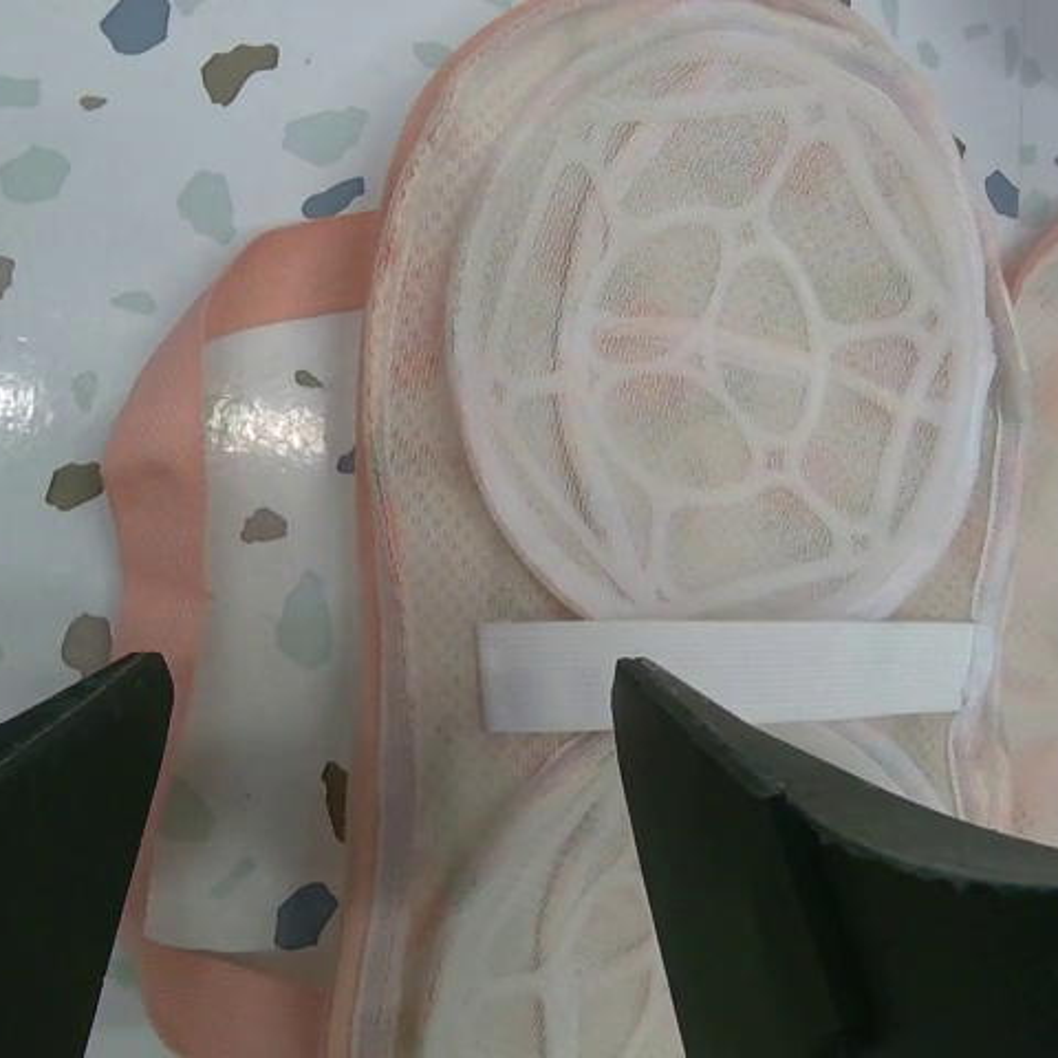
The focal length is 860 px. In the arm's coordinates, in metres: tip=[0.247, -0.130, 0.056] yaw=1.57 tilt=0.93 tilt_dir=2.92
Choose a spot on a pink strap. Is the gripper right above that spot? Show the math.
Pink strap: pixel (214, 1008)
Spot straight below the gripper: (351, 661)
Gap right in the picture ≈ -0.026 m
Gap up in the picture ≈ -0.073 m
Picture right, in the arm's axes = (cos(yaw), sin(yaw)) = (cos(1.57), sin(1.57)) = (0.001, 1.000)
Picture up, in the arm's axes = (-sin(yaw), cos(yaw)) = (-1.000, 0.001)
Move = gap right × picture right + gap up × picture up = -0.026 × (0.001, 1.000) + (-0.073) × (-1.000, 0.001) = (0.073, -0.026) m
New position = tip + move = (0.247, -0.130) + (0.073, -0.026) = (0.320, -0.156) m
Length of the move = √(0.073² + (-0.026)²) = 0.077 m
Lined up (within 0.02 m)? 0.077 ≥ 0.02, so no
